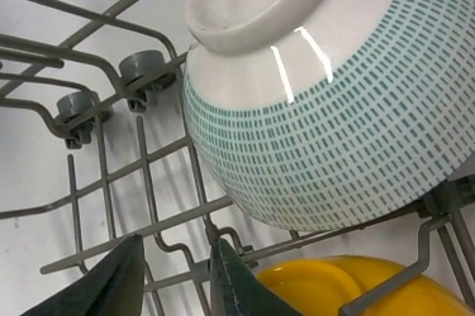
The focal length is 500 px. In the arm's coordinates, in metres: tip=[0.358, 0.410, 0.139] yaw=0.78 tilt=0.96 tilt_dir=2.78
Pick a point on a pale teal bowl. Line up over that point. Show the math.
Pale teal bowl: at (360, 101)
Going straight down, the gripper lands at: (304, 217)
Offset right in the image ≈ 0.053 m
Offset up in the image ≈ 0.041 m
Image right, in the arm's axes = (cos(yaw), sin(yaw)) = (cos(0.78), sin(0.78)) = (0.711, 0.703)
Image up, in the arm's axes = (-sin(yaw), cos(yaw)) = (-0.703, 0.711)
Move = offset right · image right + offset up · image up = 0.053 · (0.711, 0.703) + 0.041 · (-0.703, 0.711) = (0.009, 0.066) m
Target = tip + move = (0.358, 0.410) + (0.009, 0.066) = (0.367, 0.476) m
Length of the move = √(0.009² + 0.066²) = 0.067 m
Already lined up (within 0.02 m)? 0.067 ≥ 0.02, so no
